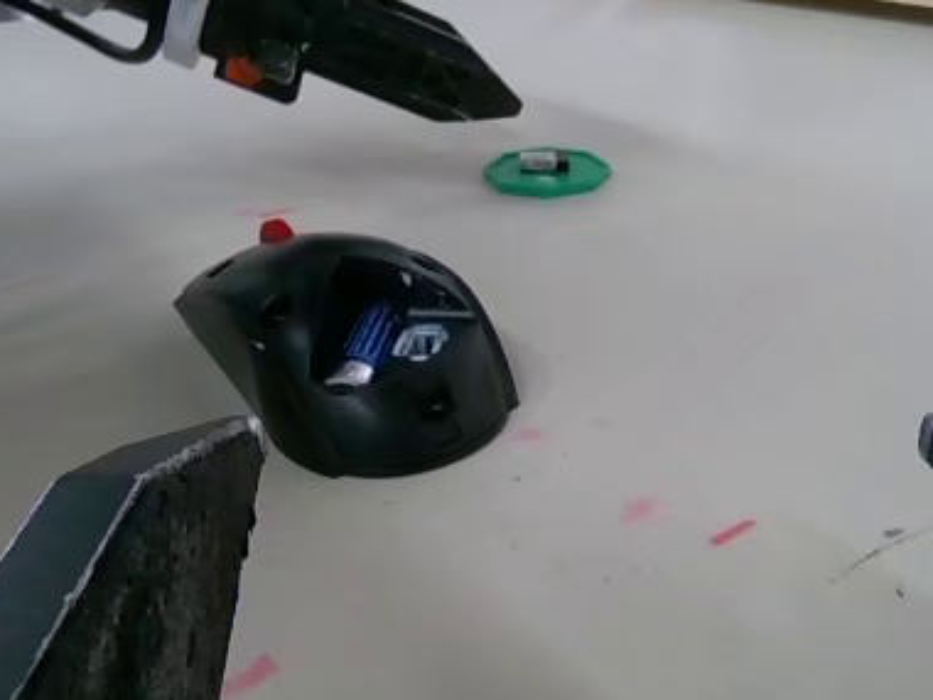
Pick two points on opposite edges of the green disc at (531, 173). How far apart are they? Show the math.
Actual size ~ 4.8 cm
Edge pixels: (484, 173), (610, 173)
Size in the image = 610 - 484 = 126 px
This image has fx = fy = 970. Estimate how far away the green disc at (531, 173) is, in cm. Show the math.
Depth = focal length * actual size / size in the image = 970 * 4.8 / 126 = 37.0 cm
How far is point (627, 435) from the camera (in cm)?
22.4
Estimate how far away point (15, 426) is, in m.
0.229
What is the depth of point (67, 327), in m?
0.272
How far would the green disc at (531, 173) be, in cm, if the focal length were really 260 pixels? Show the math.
Depth = focal length * actual size / size in the image = 260 * 4.8 / 126 = 9.9 cm
